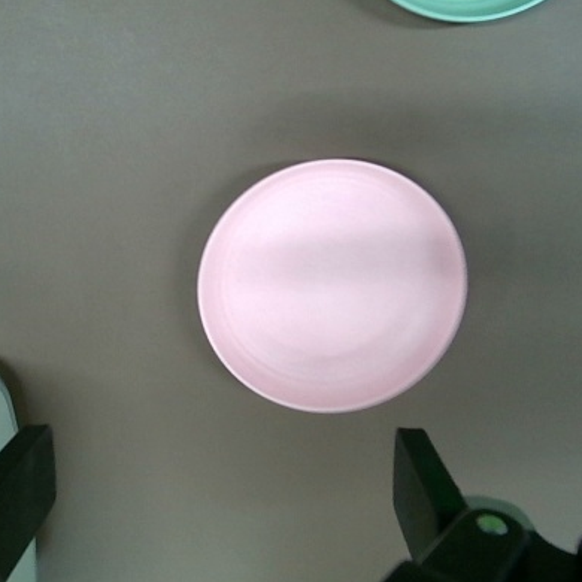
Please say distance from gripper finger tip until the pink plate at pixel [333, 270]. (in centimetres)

29.6 centimetres

